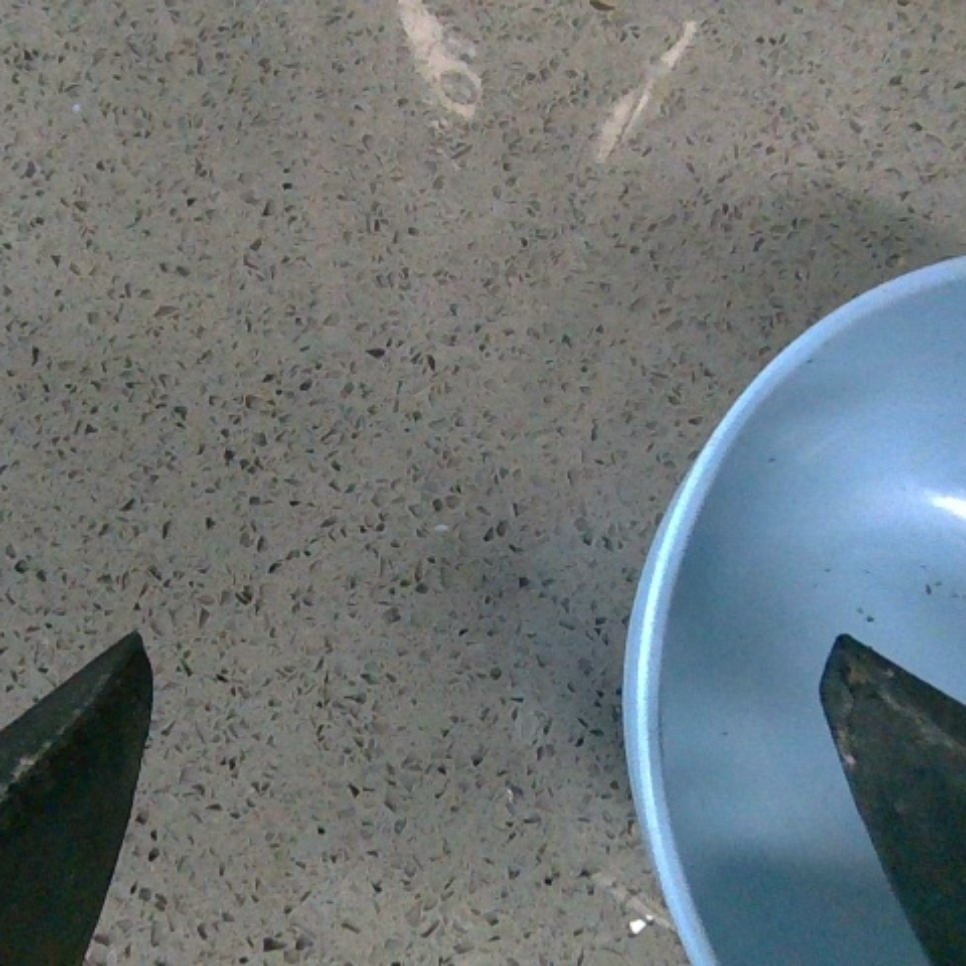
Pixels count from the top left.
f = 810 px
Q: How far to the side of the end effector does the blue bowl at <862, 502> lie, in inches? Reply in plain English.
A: The left/right displacement of the blue bowl at <862, 502> relative to the tool tip is 3.4in right.
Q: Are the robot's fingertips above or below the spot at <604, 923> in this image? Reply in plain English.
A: The robot's fingertips appear above the spot at <604, 923> in the image.
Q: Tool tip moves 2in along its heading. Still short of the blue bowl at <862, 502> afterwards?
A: yes
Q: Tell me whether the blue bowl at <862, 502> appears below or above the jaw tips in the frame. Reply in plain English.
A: The blue bowl at <862, 502> appears above the jaw tips in the frame.
